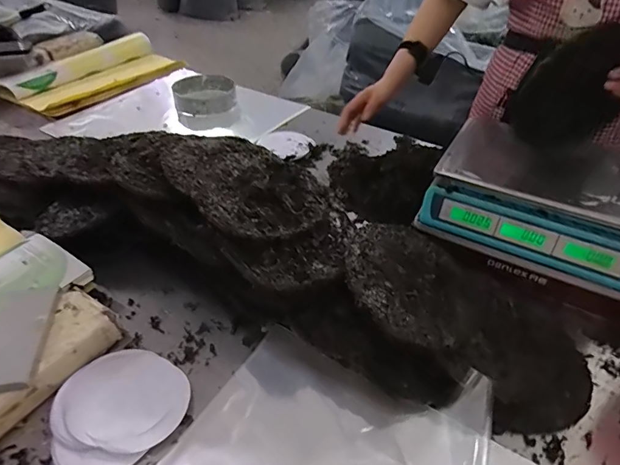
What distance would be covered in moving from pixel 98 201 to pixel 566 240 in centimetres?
74.6

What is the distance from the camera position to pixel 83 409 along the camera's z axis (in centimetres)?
54.2

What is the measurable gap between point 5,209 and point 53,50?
823 mm

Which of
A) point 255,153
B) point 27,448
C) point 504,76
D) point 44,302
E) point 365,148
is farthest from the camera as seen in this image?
point 365,148

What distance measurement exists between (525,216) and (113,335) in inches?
24.69

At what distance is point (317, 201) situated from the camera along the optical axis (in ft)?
2.105

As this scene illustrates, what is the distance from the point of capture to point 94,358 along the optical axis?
59.9 centimetres

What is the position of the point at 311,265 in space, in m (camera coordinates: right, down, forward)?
(0.003, 0.043, 0.562)

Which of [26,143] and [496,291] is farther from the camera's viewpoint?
[26,143]

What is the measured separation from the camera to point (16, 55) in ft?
4.238

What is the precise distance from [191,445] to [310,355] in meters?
0.197

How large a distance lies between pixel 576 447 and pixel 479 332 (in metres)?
0.172

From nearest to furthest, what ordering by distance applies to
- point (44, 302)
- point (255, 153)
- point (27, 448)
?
point (27, 448) < point (44, 302) < point (255, 153)

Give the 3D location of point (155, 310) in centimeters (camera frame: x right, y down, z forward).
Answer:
(-24.2, 12.2, 67.7)

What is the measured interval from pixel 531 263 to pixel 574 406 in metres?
0.208

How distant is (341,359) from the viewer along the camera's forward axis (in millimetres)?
570

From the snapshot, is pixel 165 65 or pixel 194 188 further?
pixel 165 65

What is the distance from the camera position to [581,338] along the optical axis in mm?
639

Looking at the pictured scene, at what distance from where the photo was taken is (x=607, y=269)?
603mm

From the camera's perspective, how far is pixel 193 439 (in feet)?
1.719

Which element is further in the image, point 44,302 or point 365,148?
point 365,148

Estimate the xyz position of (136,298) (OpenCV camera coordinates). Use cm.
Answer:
(-27.9, 10.7, 69.7)

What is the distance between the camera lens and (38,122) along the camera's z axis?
3.847ft
